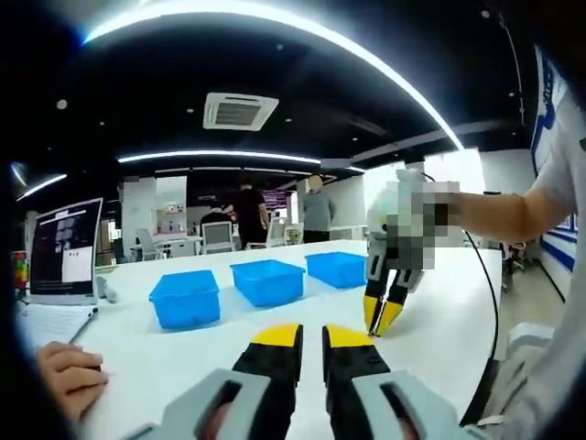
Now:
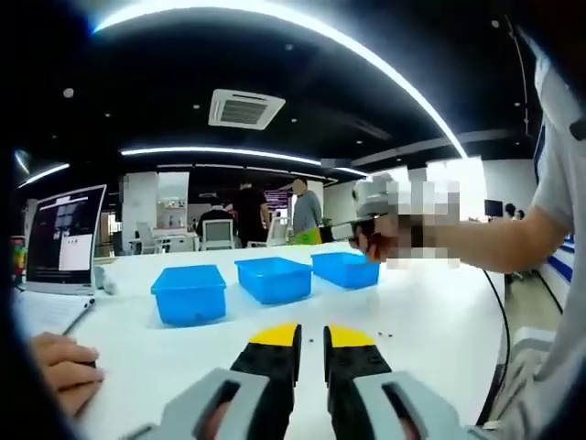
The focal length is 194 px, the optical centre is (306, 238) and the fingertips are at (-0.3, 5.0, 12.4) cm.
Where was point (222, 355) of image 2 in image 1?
[221, 356]
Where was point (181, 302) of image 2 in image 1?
[178, 307]
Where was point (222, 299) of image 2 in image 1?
[217, 303]
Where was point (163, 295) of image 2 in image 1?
[161, 302]
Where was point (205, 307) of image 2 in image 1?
[201, 312]
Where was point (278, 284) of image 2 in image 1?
[272, 287]
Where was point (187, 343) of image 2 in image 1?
[184, 346]
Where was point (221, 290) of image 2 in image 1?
[215, 294]
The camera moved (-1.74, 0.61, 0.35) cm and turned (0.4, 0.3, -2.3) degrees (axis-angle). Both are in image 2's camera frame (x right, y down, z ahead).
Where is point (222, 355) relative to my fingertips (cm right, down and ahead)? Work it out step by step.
In image 1: (221, 356)
Lens distortion: too large to triangulate
Depth by eye ~ 16.9 cm
Right of the camera ~ -9.1 cm
Down from the camera ~ 12.7 cm
From the fingertips = (right, down, depth) - fingertips = (-9.1, 12.7, 16.9) - (-0.3, 5.0, 12.4) = (-8.8, 7.7, 4.5) cm
Is that point where the fingertips would close? no
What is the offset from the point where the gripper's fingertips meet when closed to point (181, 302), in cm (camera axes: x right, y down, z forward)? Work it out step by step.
In image 1: (178, 307)
Lens distortion: too large to triangulate
Depth by eye ~ 22.5 cm
Right of the camera ~ -17.9 cm
Down from the camera ~ 9.1 cm
From the fingertips = (right, down, depth) - fingertips = (-17.9, 9.1, 22.5) - (-0.3, 5.0, 12.4) = (-17.6, 4.1, 10.1) cm
Is that point where the fingertips would close? no
